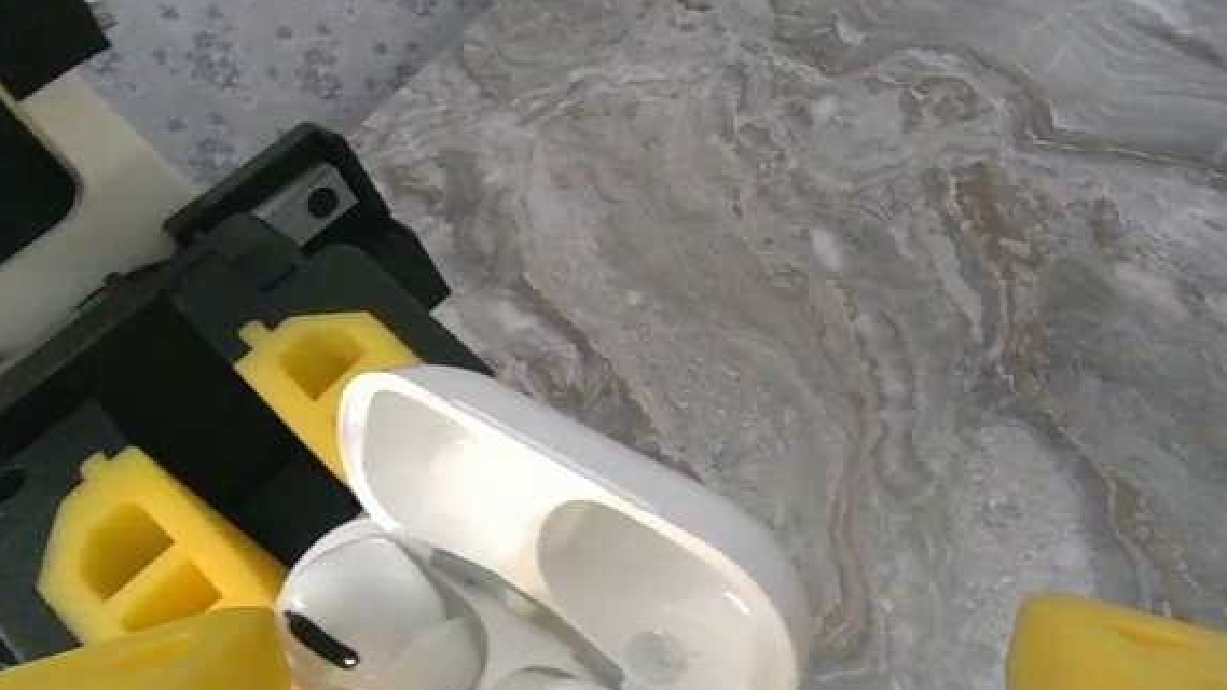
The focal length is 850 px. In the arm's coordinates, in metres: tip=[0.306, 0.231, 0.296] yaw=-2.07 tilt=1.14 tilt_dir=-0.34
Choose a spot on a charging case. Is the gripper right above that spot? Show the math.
Charging case: pixel (596, 566)
Spot straight below the gripper: (648, 643)
Gap right in the picture: about 0.001 m
Gap up in the picture: about 0.003 m
Picture right, in the arm's axes = (cos(yaw), sin(yaw)) = (cos(-2.07), sin(-2.07)) = (-0.479, -0.878)
Picture up, in the arm's axes = (-sin(yaw), cos(yaw)) = (0.878, -0.479)
Move = gap right * picture right + gap up * picture up = 0.001 * (-0.479, -0.878) + 0.003 * (0.878, -0.479) = (0.002, -0.002) m
Goal = tip + move = (0.306, 0.231) + (0.002, -0.002) = (0.308, 0.229) m
Length of the move = sqrt(0.002^2 + (-0.002)^2) = 0.003 m
Lined up (within 0.02 m)? 0.003 < 0.02, so yes
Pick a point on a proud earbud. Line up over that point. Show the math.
Proud earbud: pixel (361, 604)
Spot straight below the gripper: (648, 643)
Gap right in the picture: about -0.024 m
Gap up in the picture: about 0.000 m
Picture right, in the arm's axes = (cos(yaw), sin(yaw)) = (cos(-2.07), sin(-2.07)) = (-0.479, -0.878)
Picture up, in the arm's axes = (-sin(yaw), cos(yaw)) = (0.878, -0.479)
Move = gap right * picture right + gap up * picture up = -0.024 * (-0.479, -0.878) + 0.000 * (0.878, -0.479) = (0.011, 0.021) m
Goal = tip + move = (0.306, 0.231) + (0.011, 0.021) = (0.317, 0.252) m
Length of the move = sqrt(0.011^2 + 0.021^2) = 0.024 m
Lined up before moving (within 0.02 m)? 0.024 >= 0.02, so no
